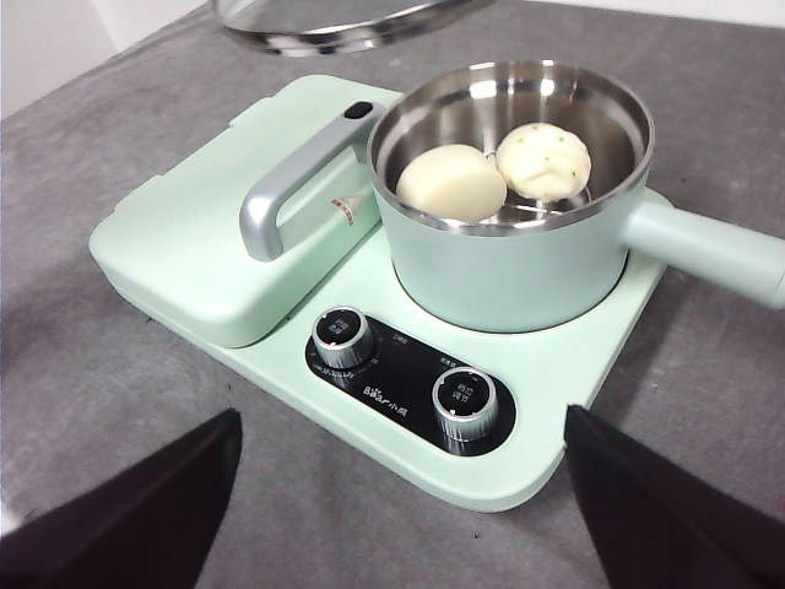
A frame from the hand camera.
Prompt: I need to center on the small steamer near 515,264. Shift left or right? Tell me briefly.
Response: To grasp the small steamer near 515,264, the jaws have to slide right.

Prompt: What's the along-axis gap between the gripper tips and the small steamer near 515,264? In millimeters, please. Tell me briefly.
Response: The approach-axis offset between the TCP and the small steamer near 515,264 is 161 mm.

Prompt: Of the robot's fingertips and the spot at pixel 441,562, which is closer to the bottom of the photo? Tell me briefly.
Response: The spot at pixel 441,562 is nearer the bottom of the photo than the robot's fingertips.

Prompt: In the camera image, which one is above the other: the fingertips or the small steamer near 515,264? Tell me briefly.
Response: In the camera image, the small steamer near 515,264 is above the fingertips.

